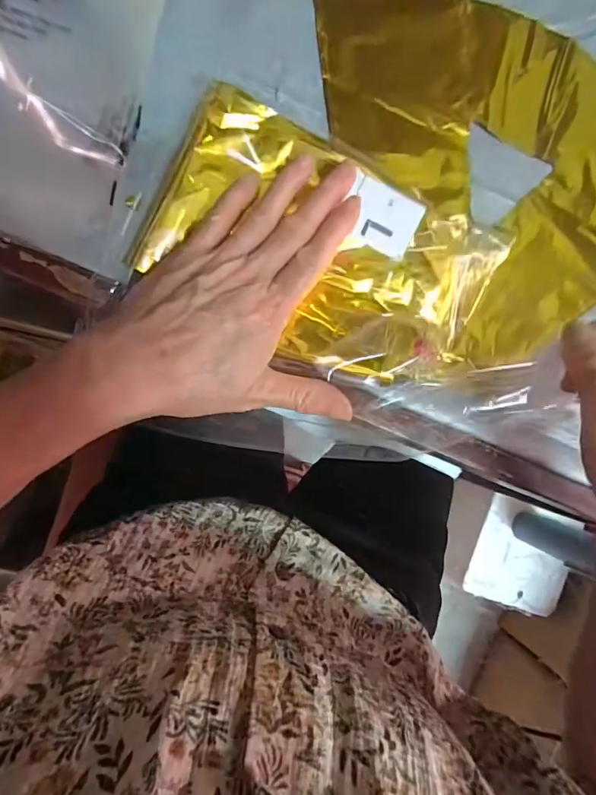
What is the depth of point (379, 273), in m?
0.281
